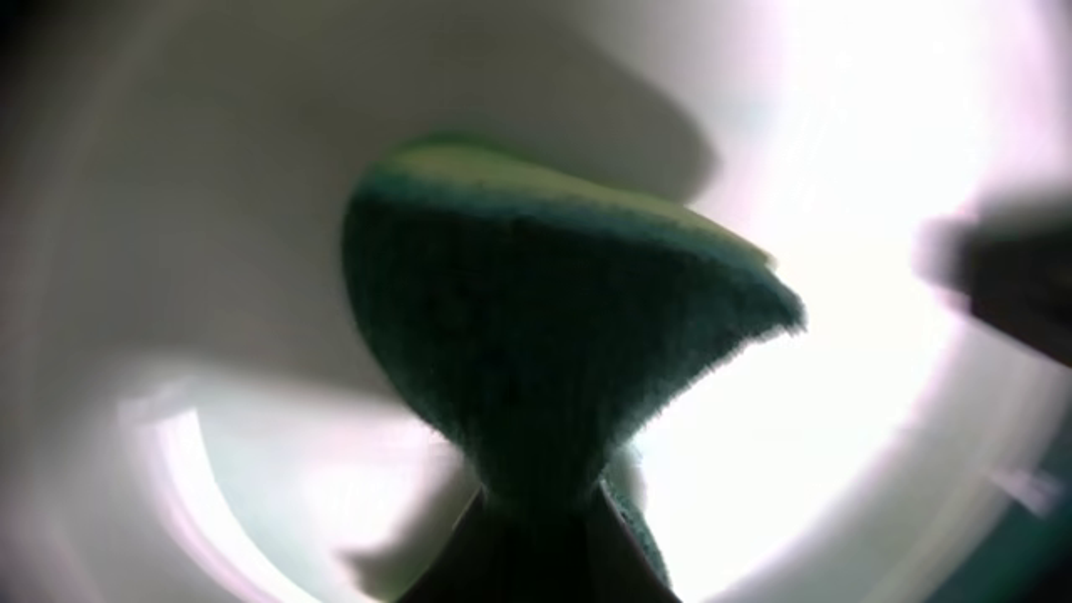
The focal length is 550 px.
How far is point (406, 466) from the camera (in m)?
0.112
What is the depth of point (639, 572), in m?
0.060
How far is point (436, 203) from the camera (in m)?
0.089
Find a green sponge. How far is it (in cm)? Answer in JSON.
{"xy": [536, 319], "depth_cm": 8.9}
